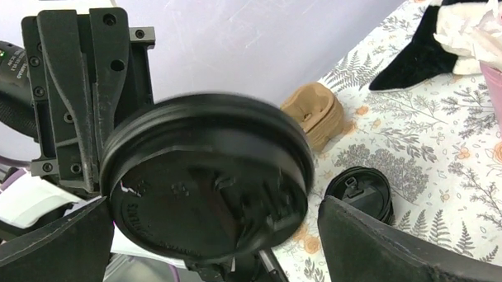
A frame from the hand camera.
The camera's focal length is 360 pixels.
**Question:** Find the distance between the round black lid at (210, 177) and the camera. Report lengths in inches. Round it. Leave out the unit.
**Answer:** 5

